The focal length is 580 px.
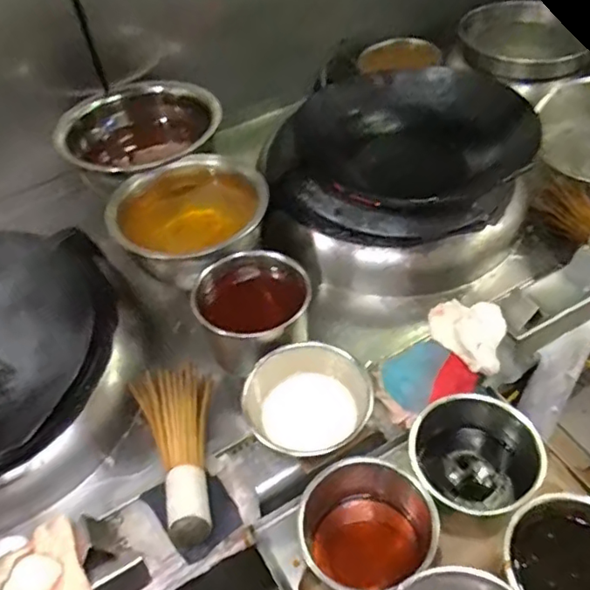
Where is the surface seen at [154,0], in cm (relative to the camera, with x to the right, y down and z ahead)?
(-32.3, -67.8, 132.7)

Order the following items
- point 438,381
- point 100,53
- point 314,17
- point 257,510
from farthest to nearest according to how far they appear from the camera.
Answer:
point 314,17 > point 100,53 > point 438,381 > point 257,510

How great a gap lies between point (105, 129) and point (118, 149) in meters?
0.076

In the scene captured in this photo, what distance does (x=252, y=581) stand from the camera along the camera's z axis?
1232 mm

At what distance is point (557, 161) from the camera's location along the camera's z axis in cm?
108.2

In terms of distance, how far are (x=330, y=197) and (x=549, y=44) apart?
2.551 feet

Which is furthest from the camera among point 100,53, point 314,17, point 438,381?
point 314,17

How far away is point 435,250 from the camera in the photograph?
99.2cm

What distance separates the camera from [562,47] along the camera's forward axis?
1377 mm

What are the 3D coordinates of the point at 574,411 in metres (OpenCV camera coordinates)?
(0.756, 0.315, 1.557)

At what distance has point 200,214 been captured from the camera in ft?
3.286

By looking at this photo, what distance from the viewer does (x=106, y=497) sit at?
846 mm

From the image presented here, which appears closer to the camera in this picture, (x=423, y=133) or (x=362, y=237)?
(x=362, y=237)

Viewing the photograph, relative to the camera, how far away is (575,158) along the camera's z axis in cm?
107.4

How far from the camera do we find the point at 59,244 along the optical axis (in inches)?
37.12

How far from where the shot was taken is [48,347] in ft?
2.951

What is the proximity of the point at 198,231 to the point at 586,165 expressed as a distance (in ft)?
2.465

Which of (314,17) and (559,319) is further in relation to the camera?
(314,17)

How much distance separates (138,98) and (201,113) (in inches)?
5.95

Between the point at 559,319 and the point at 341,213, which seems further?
the point at 341,213

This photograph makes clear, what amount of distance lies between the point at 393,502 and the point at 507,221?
587 mm

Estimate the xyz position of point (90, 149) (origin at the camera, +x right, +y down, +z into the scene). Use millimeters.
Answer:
(-422, -300, 1188)

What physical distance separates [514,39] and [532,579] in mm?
1226
